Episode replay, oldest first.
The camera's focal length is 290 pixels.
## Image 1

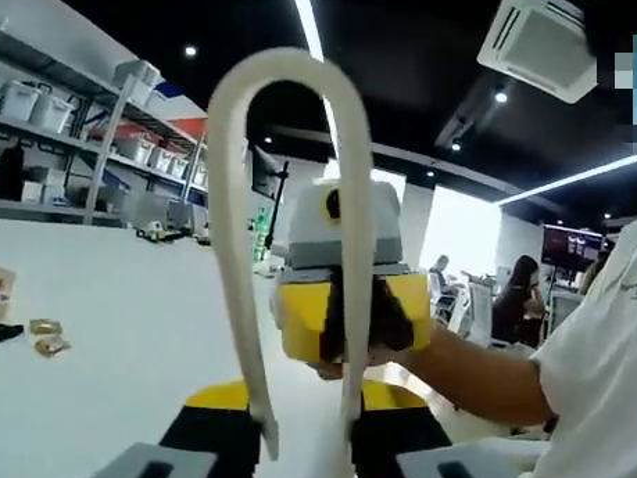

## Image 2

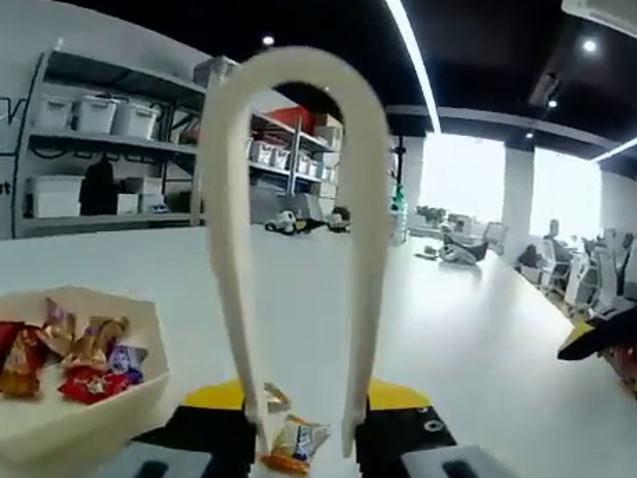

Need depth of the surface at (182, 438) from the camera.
approx. 0.06 m
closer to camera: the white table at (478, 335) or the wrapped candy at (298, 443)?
the wrapped candy
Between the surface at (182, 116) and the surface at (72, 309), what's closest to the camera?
the surface at (72, 309)
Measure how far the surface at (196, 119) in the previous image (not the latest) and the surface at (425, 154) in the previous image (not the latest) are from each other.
approx. 3.99 m
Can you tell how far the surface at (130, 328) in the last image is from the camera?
approx. 0.20 m
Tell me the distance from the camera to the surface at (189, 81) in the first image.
approx. 3.60 m
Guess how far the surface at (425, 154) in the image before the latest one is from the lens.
approx. 4.97 m
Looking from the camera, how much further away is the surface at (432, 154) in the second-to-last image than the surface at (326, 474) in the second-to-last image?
approx. 4.74 m
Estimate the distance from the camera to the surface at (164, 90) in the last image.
approx. 2.04 m
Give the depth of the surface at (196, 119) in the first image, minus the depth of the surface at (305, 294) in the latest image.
3.67 m
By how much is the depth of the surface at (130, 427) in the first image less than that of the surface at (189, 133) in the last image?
2.27 m
